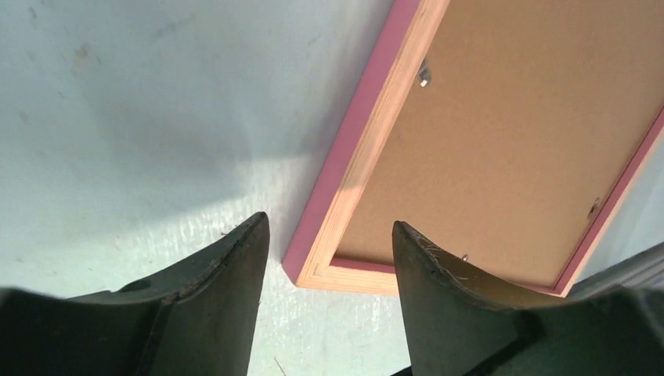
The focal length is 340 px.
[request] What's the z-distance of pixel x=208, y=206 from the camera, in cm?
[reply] 15.6 centimeters
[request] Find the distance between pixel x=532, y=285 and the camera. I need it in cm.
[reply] 34.3 centimeters
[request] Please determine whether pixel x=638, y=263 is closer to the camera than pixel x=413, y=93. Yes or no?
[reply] No
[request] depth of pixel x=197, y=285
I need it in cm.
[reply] 7.9 centimeters
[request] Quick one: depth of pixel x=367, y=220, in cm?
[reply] 19.7 centimeters
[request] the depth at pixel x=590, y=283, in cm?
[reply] 44.2 centimeters
